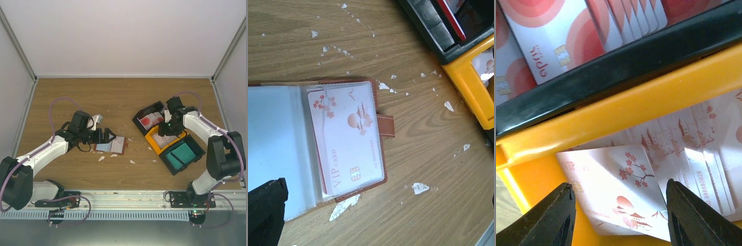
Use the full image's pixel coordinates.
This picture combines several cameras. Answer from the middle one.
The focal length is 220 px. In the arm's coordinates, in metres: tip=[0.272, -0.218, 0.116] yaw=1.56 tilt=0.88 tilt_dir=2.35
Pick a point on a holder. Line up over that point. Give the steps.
Holder: pixel (258, 138)
Spot straight below the gripper: (307, 171)
Gap right in the picture ≈ -0.035 m
Gap up in the picture ≈ 0.025 m
Picture right, in the arm's axes = (cos(yaw), sin(yaw)) = (cos(1.56), sin(1.56)) = (0.011, 1.000)
Picture up, in the arm's axes = (-sin(yaw), cos(yaw)) = (-1.000, 0.011)
Move = gap right · picture right + gap up · picture up = -0.035 · (0.011, 1.000) + 0.025 · (-1.000, 0.011) = (-0.025, -0.035) m
Goal = tip + move = (0.272, -0.218) + (-0.025, -0.035) = (0.247, -0.253) m
Length of the move = √((-0.025)² + (-0.035)²) = 0.043 m
Lined up to begin with (within 0.02 m)? 0.043 ≥ 0.02, so no
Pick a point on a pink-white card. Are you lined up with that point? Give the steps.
Pink-white card: pixel (348, 138)
Spot straight below the gripper: (307, 171)
Gap right in the picture ≈ 0.033 m
Gap up in the picture ≈ 0.024 m
Picture right, in the arm's axes = (cos(yaw), sin(yaw)) = (cos(1.56), sin(1.56)) = (0.011, 1.000)
Picture up, in the arm's axes = (-sin(yaw), cos(yaw)) = (-1.000, 0.011)
Move = gap right · picture right + gap up · picture up = 0.033 · (0.011, 1.000) + 0.024 · (-1.000, 0.011) = (-0.024, 0.033) m
Goal = tip + move = (0.272, -0.218) + (-0.024, 0.033) = (0.248, -0.185) m
Length of the move = √((-0.024)² + 0.033²) = 0.041 m
Lined up (within 0.02 m)? 0.041 ≥ 0.02, so no
